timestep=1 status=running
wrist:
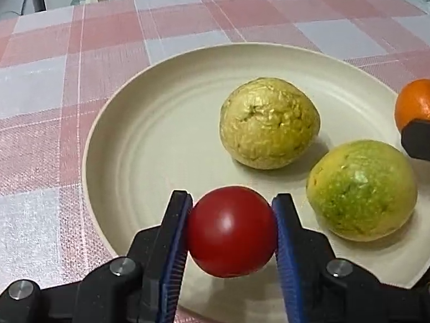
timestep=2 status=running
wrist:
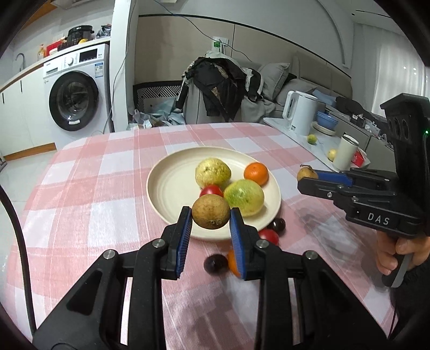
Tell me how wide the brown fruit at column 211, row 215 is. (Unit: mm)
Around 26 mm
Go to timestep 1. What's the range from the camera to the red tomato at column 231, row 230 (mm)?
Around 101 mm
